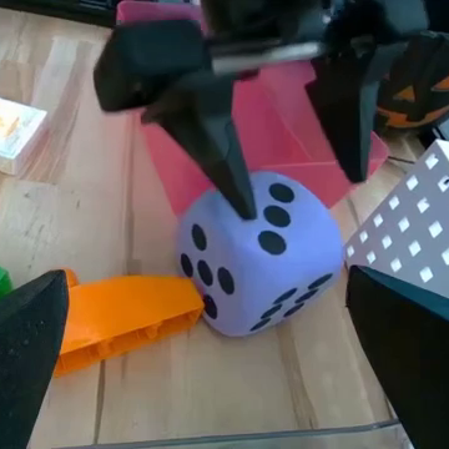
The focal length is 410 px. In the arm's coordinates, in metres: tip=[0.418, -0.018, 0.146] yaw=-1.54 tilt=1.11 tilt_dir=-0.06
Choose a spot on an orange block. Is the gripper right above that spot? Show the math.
Orange block: at (129, 309)
Spot straight below the gripper: (151, 444)
Gap right in the picture ≈ -0.020 m
Gap up in the picture ≈ 0.064 m
Picture right, in the arm's axes = (cos(yaw), sin(yaw)) = (cos(-1.54), sin(-1.54)) = (0.031, -1.000)
Picture up, in the arm's axes = (-sin(yaw), cos(yaw)) = (1.000, 0.031)
Move = gap right · picture right + gap up · picture up = -0.020 · (0.031, -1.000) + 0.064 · (1.000, 0.031) = (0.063, 0.022) m
Target = tip + move = (0.418, -0.018) + (0.063, 0.022) = (0.481, 0.004) m
Distance to move = √(0.063² + 0.022²) = 0.067 m
Lined up (within 0.02 m)? 0.067 ≥ 0.02, so no
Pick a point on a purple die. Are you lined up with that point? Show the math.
Purple die: at (262, 263)
Spot straight below the gripper: (151, 444)
Gap right in the picture ≈ 0.048 m
Gap up in the picture ≈ 0.074 m
Picture right, in the arm's axes = (cos(yaw), sin(yaw)) = (cos(-1.54), sin(-1.54)) = (0.031, -1.000)
Picture up, in the arm's axes = (-sin(yaw), cos(yaw)) = (1.000, 0.031)
Move = gap right · picture right + gap up · picture up = 0.048 · (0.031, -1.000) + 0.074 · (1.000, 0.031) = (0.075, -0.046) m
Target = tip + move = (0.418, -0.018) + (0.075, -0.046) = (0.493, -0.064) m
Distance to move = √(0.075² + (-0.046)²) = 0.088 m
Lined up (within 0.02 m)? 0.088 ≥ 0.02, so no
